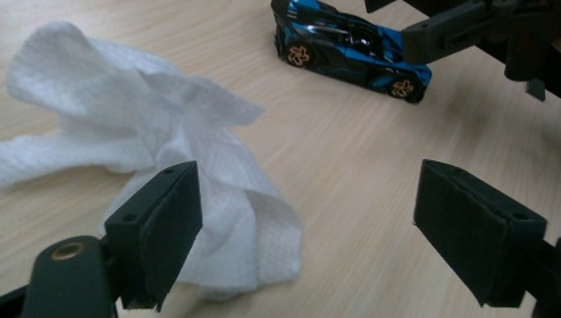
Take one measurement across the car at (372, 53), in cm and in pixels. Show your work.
True size ≈ 13.5 cm
Edges: (277, 24), (430, 72)
Size in pixels = √((430 − 277)² + (72 − 24)²) = 160 px
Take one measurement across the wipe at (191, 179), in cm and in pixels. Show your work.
True size ≈ 14.1 cm
Edges: (7, 79), (300, 239)
Size in pixels = √((300 − 7)² + (239 − 79)²) = 334 px
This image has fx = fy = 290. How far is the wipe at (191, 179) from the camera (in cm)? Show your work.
Depth = focal length × true size ÷ size in pixels = 290 × 14.1 ÷ 334 = 12.2 cm
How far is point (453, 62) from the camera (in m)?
0.314
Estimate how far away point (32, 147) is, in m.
0.130
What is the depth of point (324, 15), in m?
0.231
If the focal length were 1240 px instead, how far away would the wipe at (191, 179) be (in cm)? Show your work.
Depth = focal length × true size ÷ size in pixels = 1240 × 14.1 ÷ 334 = 52.3 cm
